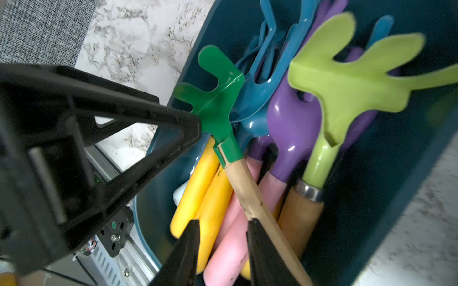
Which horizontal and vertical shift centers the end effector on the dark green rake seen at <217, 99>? 0.2 in to the left, 2.3 in up
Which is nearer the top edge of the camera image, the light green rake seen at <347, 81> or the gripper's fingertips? the light green rake seen at <347, 81>
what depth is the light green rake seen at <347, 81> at ~3.7 in
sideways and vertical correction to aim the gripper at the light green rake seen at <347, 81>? 2.9 in to the right, 2.9 in up
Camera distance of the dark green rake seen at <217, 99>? ~4.6 in
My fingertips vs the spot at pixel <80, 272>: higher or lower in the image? higher
